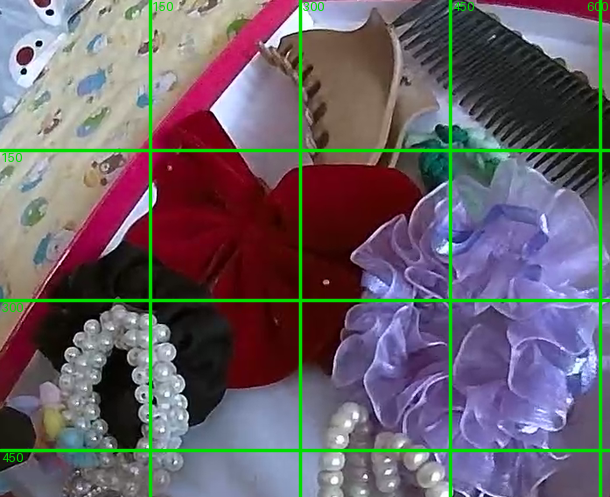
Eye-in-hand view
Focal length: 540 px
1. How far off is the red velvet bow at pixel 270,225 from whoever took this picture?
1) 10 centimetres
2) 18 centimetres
2
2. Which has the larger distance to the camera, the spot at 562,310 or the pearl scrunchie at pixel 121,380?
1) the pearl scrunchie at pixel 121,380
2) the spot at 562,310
1
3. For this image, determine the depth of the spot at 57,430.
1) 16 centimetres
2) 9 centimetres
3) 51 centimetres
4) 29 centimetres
1
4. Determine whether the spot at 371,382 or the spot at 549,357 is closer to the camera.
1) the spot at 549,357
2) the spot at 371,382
1
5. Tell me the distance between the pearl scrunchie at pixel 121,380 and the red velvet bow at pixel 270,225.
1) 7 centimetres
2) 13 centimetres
1
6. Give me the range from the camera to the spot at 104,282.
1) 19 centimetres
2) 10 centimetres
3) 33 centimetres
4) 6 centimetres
1
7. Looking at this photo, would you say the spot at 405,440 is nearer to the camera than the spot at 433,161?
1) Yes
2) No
1
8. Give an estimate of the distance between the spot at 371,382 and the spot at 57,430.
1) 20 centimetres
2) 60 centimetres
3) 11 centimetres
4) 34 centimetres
3
